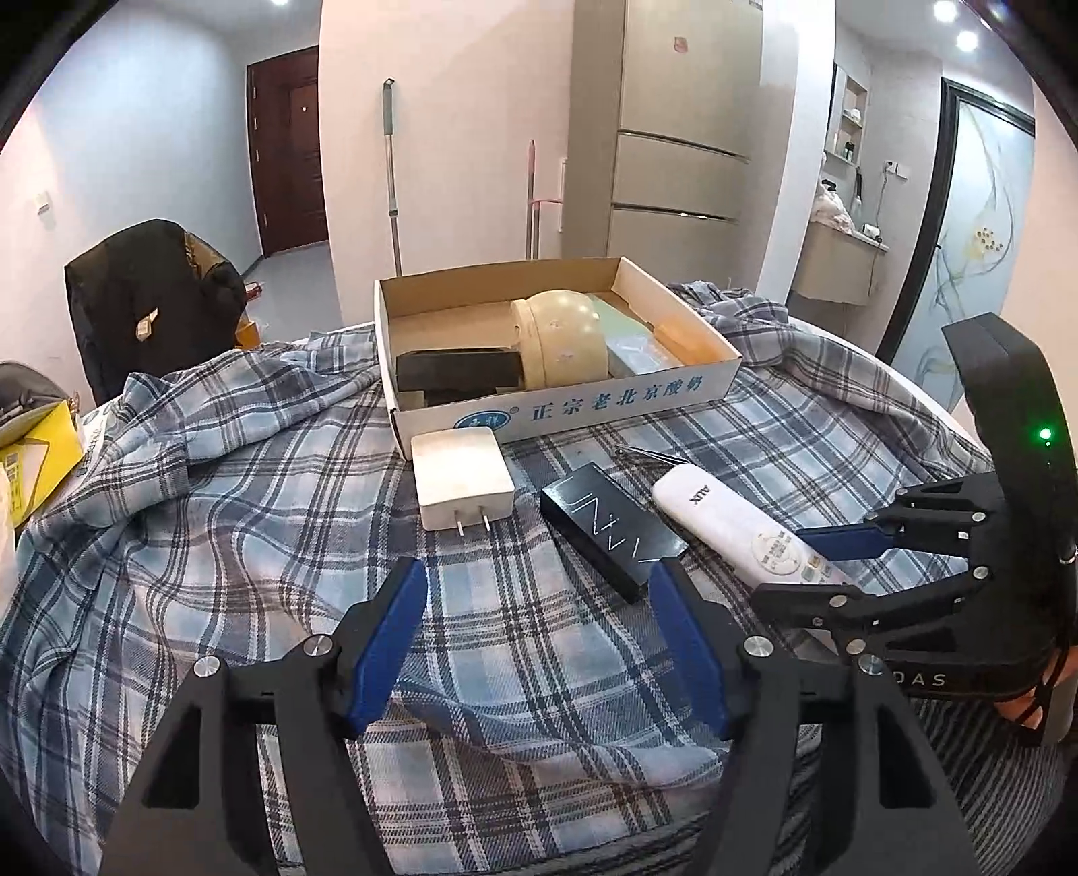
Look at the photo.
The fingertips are 2 inches off the table.
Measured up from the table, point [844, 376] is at 1 inch.
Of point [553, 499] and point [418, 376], point [553, 499] is lower.
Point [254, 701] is 3 inches above the table.
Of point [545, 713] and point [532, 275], point [532, 275] is higher.
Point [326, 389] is 0 inches above the table.
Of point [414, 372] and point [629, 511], point [414, 372] is higher.
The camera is 6 inches above the table.
